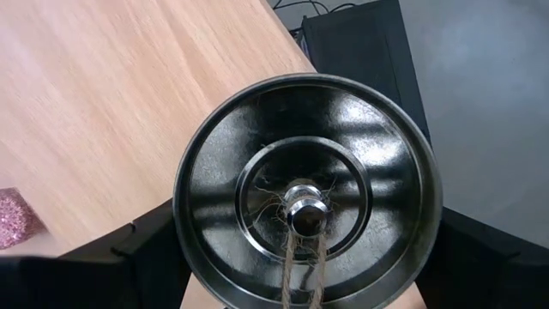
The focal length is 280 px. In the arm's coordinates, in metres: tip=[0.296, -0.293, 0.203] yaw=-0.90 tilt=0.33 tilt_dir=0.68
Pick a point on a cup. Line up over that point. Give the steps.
Cup: pixel (306, 193)
Going straight down, the gripper lands at: (299, 200)
Offset right in the picture ≈ 0.000 m
Offset up in the picture ≈ 0.008 m
Picture right, in the arm's axes = (cos(yaw), sin(yaw)) = (cos(-0.90), sin(-0.90)) = (0.622, -0.783)
Picture up, in the arm's axes = (-sin(yaw), cos(yaw)) = (0.783, 0.622)
Move = offset right · picture right + offset up · picture up = 0.000 · (0.622, -0.783) + 0.008 · (0.783, 0.622) = (0.006, 0.005) m
Goal = tip + move = (0.296, -0.293) + (0.006, 0.005) = (0.302, -0.288) m
Distance to move = √(0.006² + 0.005²) = 0.008 m
Lined up before the move (within 0.02 m)? 0.008 < 0.02, so yes
